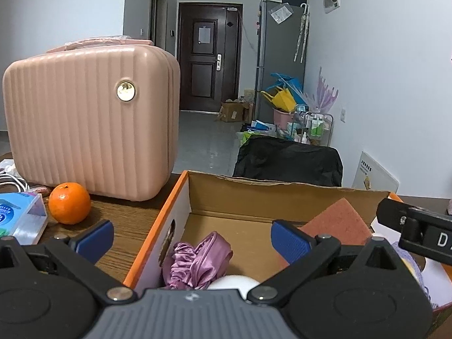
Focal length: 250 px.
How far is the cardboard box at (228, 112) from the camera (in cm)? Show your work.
Real size ~ 39.8 cm
Endpoints: (219, 112), (243, 112)
Size in the image = 243 - 219 = 24 px
Depth = focal length * real size / size in the image = 250 * 39.8 / 24 = 414.6 cm
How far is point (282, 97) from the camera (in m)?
2.291
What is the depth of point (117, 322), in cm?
4.7
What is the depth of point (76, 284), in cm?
5.9
